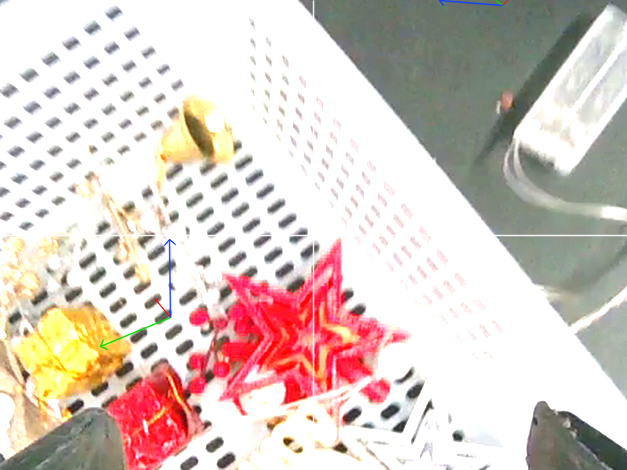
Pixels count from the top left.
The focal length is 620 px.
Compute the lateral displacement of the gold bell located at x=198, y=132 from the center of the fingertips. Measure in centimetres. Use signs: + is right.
-6.8
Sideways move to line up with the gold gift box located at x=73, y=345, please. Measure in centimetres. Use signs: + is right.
-11.7
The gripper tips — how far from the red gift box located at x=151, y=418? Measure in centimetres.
19.8
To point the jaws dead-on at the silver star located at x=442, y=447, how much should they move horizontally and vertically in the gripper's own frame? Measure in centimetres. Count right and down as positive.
5.1, 14.3
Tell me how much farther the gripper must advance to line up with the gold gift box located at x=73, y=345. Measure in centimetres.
15.4
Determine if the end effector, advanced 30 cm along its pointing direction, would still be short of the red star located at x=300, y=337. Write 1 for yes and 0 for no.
0
